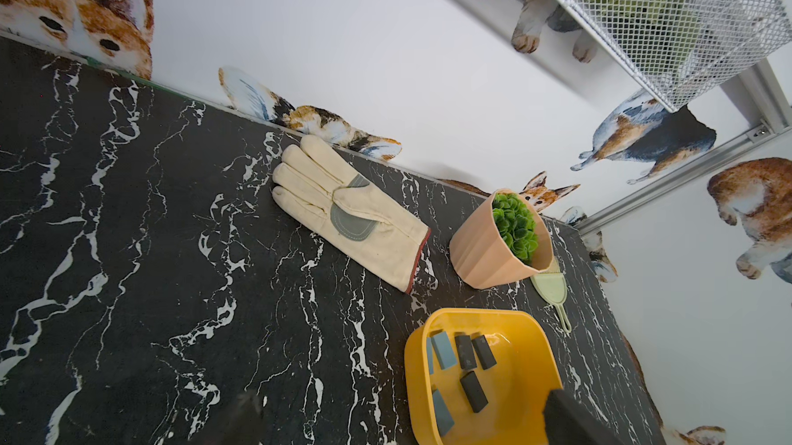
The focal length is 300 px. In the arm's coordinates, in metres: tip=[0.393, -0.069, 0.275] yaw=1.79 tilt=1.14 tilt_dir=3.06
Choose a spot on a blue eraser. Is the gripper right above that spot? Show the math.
Blue eraser: at (440, 339)
Where the gripper would land: (258, 435)
Gap right in the image: about 0.210 m
Gap up in the image: about 0.110 m
Image right, in the arm's axes = (cos(yaw), sin(yaw)) = (cos(1.79), sin(1.79)) = (-0.217, 0.976)
Image up, in the arm's axes = (-sin(yaw), cos(yaw)) = (-0.976, -0.217)
Move = gap right * image right + gap up * image up = 0.210 * (-0.217, 0.976) + 0.110 * (-0.976, -0.217) = (-0.153, 0.181) m
Goal = tip + move = (0.393, -0.069) + (-0.153, 0.181) = (0.240, 0.112) m
Distance to move = sqrt((-0.153)^2 + 0.181^2) = 0.237 m
Lined up (within 0.02 m)? 0.237 >= 0.02, so no
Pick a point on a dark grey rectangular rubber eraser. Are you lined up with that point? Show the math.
Dark grey rectangular rubber eraser: at (476, 396)
Where the gripper would land: (258, 435)
Gap right in the image: about 0.267 m
Gap up in the image: about 0.045 m
Image right, in the arm's axes = (cos(yaw), sin(yaw)) = (cos(1.79), sin(1.79)) = (-0.217, 0.976)
Image up, in the arm's axes = (-sin(yaw), cos(yaw)) = (-0.976, -0.217)
Move = gap right * image right + gap up * image up = 0.267 * (-0.217, 0.976) + 0.045 * (-0.976, -0.217) = (-0.102, 0.251) m
Goal = tip + move = (0.393, -0.069) + (-0.102, 0.251) = (0.291, 0.182) m
Distance to move = sqrt((-0.102)^2 + 0.251^2) = 0.271 m
Lined up (within 0.02 m)? 0.271 >= 0.02, so no
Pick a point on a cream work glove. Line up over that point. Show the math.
Cream work glove: at (322, 193)
Where the gripper would land: (258, 435)
Gap right in the image: about 0.013 m
Gap up in the image: about 0.274 m
Image right, in the arm's axes = (cos(yaw), sin(yaw)) = (cos(1.79), sin(1.79)) = (-0.217, 0.976)
Image up, in the arm's axes = (-sin(yaw), cos(yaw)) = (-0.976, -0.217)
Move = gap right * image right + gap up * image up = 0.013 * (-0.217, 0.976) + 0.274 * (-0.976, -0.217) = (-0.270, -0.047) m
Goal = tip + move = (0.393, -0.069) + (-0.270, -0.047) = (0.123, -0.116) m
Distance to move = sqrt((-0.270)^2 + (-0.047)^2) = 0.274 m
Lined up before moving (within 0.02 m)? 0.274 >= 0.02, so no
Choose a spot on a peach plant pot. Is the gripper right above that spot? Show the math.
Peach plant pot: at (485, 261)
Where the gripper would land: (258, 435)
Gap right in the image: about 0.250 m
Gap up in the image: about 0.208 m
Image right, in the arm's axes = (cos(yaw), sin(yaw)) = (cos(1.79), sin(1.79)) = (-0.217, 0.976)
Image up, in the arm's axes = (-sin(yaw), cos(yaw)) = (-0.976, -0.217)
Move = gap right * image right + gap up * image up = 0.250 * (-0.217, 0.976) + 0.208 * (-0.976, -0.217) = (-0.257, 0.199) m
Goal = tip + move = (0.393, -0.069) + (-0.257, 0.199) = (0.136, 0.130) m
Distance to move = sqrt((-0.257)^2 + 0.199^2) = 0.325 m
Lined up (within 0.02 m)? 0.325 >= 0.02, so no
